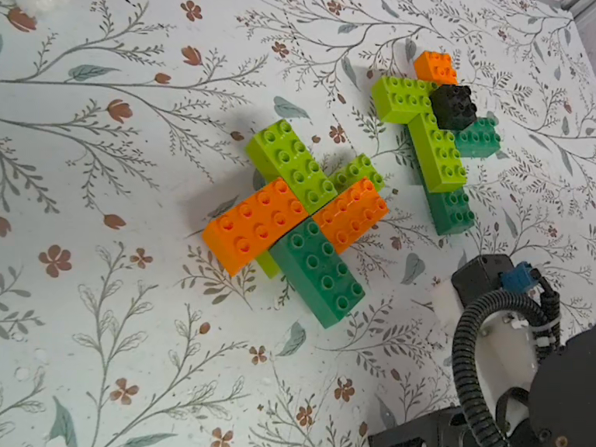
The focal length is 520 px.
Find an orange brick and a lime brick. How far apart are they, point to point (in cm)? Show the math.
Orange brick: pixel (249, 227), depth ≈ 33.5 cm
Lime brick: pixel (280, 156), depth ≈ 35.8 cm
Offset across the image ≈ 5.0 cm
Depth offset = 35.8 - 33.5 = 2.3 cm
Total distance = √(offset across the image² + depth offset²) = √(5.0² + 2.3²) = 5.5 cm
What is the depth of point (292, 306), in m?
0.369
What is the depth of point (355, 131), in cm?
45.6
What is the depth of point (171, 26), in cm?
38.6
